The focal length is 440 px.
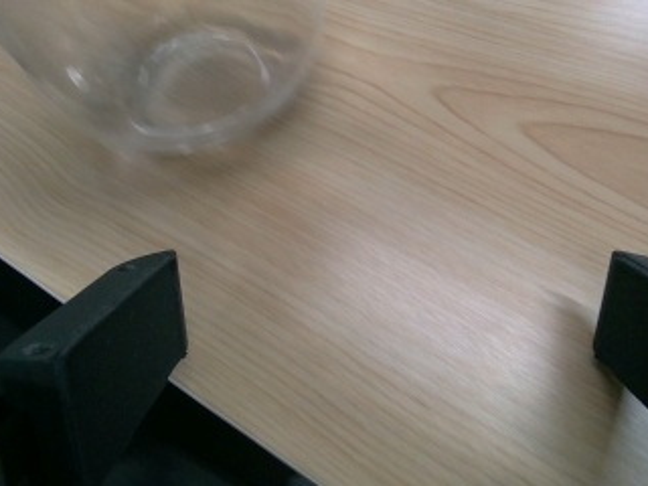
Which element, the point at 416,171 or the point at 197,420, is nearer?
the point at 197,420

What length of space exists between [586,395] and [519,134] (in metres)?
0.072

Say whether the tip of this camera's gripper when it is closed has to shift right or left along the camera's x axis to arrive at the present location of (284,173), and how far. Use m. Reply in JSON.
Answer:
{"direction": "left", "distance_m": 0.026}

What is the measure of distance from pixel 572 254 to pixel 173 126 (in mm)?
118

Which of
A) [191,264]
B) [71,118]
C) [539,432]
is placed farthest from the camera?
[71,118]

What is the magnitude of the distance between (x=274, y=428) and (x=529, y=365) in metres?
0.057

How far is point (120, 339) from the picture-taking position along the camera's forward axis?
2.73 inches

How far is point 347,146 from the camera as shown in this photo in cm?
12.7

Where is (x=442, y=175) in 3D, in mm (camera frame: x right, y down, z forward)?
(33, -19, 120)

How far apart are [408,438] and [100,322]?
6.3cm

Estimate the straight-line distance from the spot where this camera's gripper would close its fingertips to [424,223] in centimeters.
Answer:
1.6

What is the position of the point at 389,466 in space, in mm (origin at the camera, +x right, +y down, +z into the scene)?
(14, 46, 89)

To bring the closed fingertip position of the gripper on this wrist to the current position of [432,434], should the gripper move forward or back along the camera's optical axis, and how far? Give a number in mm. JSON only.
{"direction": "back", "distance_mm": 21}

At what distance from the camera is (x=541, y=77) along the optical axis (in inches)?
5.19

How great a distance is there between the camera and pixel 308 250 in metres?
0.114

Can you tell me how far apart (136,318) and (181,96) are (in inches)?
3.61

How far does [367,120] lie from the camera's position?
13.1 centimetres

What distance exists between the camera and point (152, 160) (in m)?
0.132

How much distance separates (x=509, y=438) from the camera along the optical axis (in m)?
0.089

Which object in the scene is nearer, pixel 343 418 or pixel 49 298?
pixel 343 418

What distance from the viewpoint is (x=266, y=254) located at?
11.4cm

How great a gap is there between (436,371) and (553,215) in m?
0.052

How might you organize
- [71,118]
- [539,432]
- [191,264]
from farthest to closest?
[71,118], [191,264], [539,432]

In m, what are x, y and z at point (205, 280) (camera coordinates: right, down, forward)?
(-0.030, 0.009, 0.113)

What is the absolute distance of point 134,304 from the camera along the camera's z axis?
0.074 metres

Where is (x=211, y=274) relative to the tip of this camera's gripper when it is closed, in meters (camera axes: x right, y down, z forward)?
(-0.044, 0.002, 0.002)

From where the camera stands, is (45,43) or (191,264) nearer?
(191,264)
